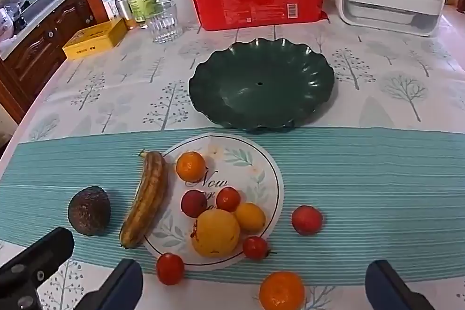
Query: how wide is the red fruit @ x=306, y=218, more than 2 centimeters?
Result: Yes.
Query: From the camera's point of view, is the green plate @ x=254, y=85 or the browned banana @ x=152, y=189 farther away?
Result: The green plate.
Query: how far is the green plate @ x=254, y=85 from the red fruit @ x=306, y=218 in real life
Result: Approx. 26.4 centimeters.
